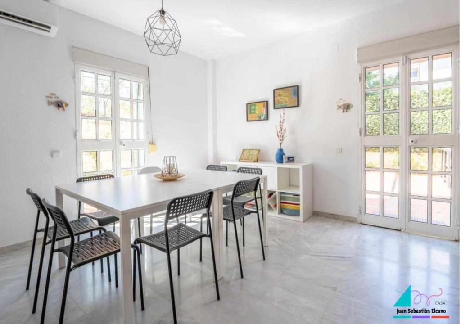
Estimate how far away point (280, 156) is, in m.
4.16
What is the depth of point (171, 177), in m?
2.61
